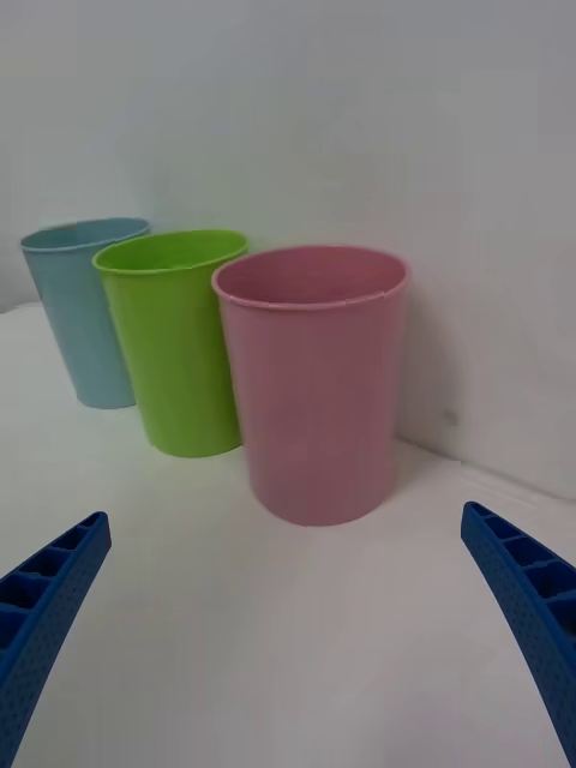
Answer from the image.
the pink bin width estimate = 14.2 centimeters
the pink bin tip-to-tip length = 26.0 centimeters
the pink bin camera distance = 34.5 centimeters
